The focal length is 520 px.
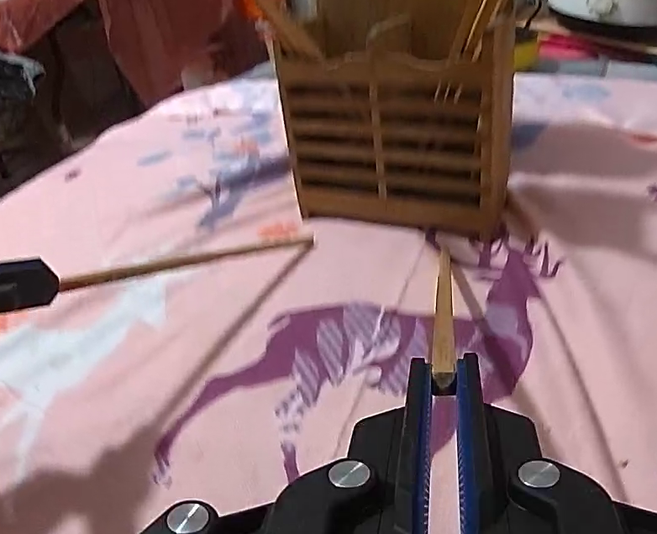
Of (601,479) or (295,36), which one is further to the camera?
(295,36)

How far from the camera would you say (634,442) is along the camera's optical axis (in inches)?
6.90

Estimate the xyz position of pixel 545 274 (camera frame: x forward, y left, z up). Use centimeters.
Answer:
(27.2, -12.1, -0.5)

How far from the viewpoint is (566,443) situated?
0.186 metres

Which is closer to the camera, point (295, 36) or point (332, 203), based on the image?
point (295, 36)

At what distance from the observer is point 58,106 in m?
2.152

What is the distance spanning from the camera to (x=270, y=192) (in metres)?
0.416

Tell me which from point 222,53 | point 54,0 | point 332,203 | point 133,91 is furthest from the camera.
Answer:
point 222,53

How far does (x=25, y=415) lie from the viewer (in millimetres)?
254

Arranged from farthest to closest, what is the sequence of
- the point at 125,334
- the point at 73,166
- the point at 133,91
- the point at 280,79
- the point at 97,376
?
1. the point at 133,91
2. the point at 73,166
3. the point at 280,79
4. the point at 125,334
5. the point at 97,376

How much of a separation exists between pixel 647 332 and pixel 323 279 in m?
0.185

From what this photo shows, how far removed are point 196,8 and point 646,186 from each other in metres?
1.988

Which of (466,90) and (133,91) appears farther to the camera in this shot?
(133,91)

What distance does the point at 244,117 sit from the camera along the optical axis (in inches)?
23.61

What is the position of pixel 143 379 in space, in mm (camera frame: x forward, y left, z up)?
(266, 103, -61)

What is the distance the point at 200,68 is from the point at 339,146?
6.365 ft

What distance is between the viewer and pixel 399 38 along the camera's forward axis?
30.1 centimetres

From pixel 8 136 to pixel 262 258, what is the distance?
1.871 metres

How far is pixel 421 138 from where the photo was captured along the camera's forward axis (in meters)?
0.302

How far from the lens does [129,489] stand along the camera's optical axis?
0.687ft

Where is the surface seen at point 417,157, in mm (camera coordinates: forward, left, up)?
(309, -53, 67)

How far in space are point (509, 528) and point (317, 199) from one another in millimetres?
314

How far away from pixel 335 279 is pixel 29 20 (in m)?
1.954
